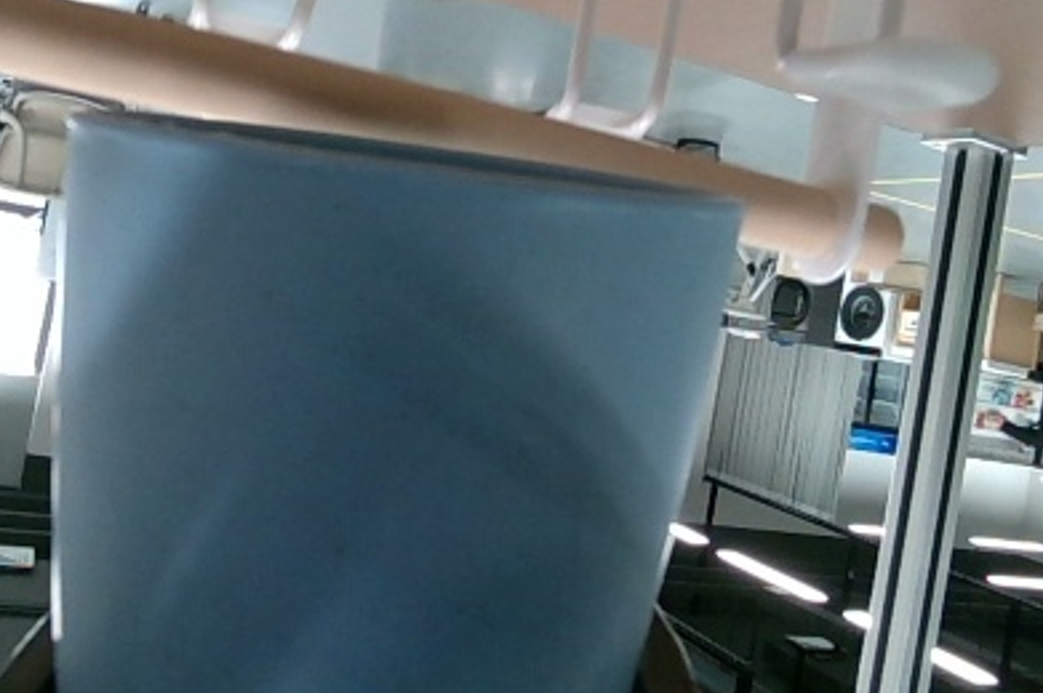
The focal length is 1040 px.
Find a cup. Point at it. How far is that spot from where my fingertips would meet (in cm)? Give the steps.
Where the fingertips would meet: pixel (362, 618), depth ~ 16.4 cm
Cup: pixel (364, 481), depth ~ 9.5 cm
Forward = object depth - fingertip depth = 9.5 - 16.4 = -6.9 cm
Right of the fingertips ~ 0.5 cm
Down from the fingertips ~ -3.9 cm
Distance = sqrt(forward**2 + right**2 + down**2) = sqrt((-6.9)**2 + 0.5**2 + (-3.9)**2) = 7.9 cm
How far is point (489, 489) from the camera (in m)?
0.098
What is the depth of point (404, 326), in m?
0.091
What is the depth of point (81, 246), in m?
0.100
